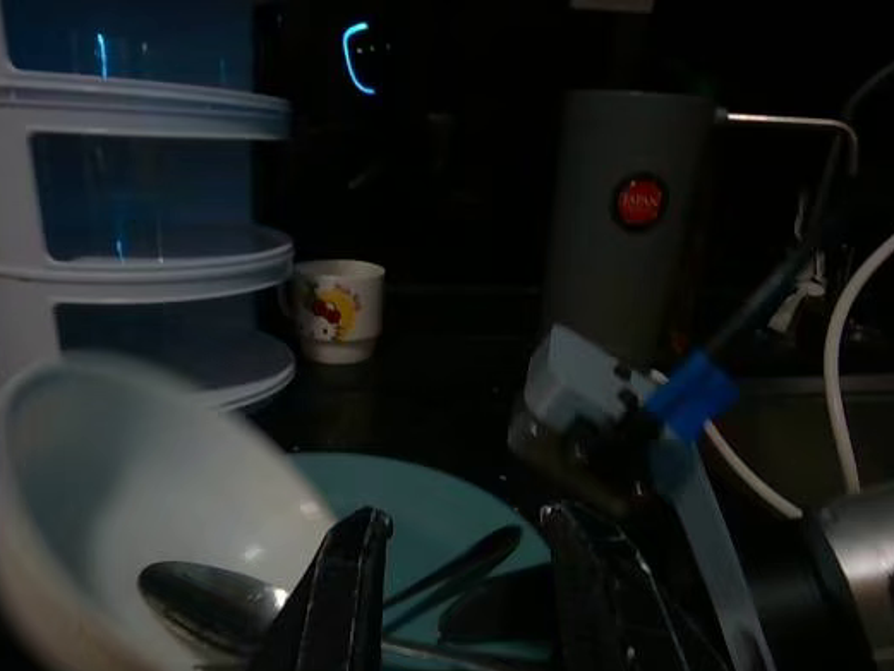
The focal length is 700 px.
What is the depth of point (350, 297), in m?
0.613
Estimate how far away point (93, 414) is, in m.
0.259
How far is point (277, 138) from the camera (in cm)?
48.7
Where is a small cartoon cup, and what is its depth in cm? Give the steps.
Position in the image: (335, 292)
Endpoints: (292, 309), (381, 313)
Size in pixels = √((381 − 292)² + (313 − 309)²) = 89 px
Real size ≈ 8.0 cm
Depth = focal length × real size ÷ size in pixels = 700 × 8.0 ÷ 89 = 62.9 cm
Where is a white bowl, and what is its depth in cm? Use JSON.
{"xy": [114, 476], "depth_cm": 26.8}
